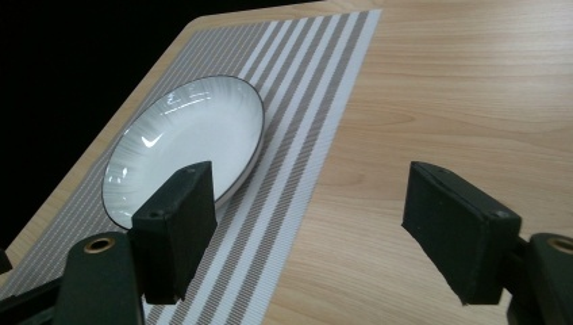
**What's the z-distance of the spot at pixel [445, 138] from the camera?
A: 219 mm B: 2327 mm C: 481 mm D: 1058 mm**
A

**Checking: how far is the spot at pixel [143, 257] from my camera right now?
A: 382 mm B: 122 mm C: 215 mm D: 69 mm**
D

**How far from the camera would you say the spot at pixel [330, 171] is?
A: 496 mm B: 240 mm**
B

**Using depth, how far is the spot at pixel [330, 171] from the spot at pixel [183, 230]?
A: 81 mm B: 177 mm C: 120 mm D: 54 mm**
B

